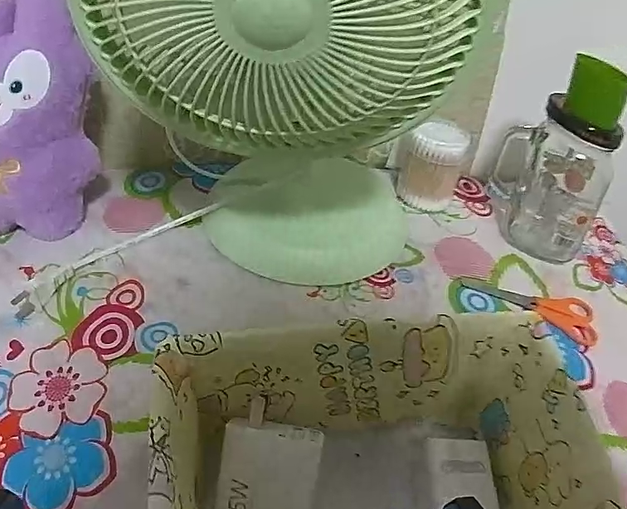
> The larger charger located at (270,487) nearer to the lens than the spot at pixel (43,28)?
yes
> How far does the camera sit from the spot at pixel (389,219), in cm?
Depth: 43.4 cm.
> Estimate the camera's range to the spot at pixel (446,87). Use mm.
About 270 mm.
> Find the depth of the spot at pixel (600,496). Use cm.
Approximately 18.3 cm.
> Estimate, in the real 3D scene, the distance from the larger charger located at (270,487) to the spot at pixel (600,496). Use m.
0.155 m
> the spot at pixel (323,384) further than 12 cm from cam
yes
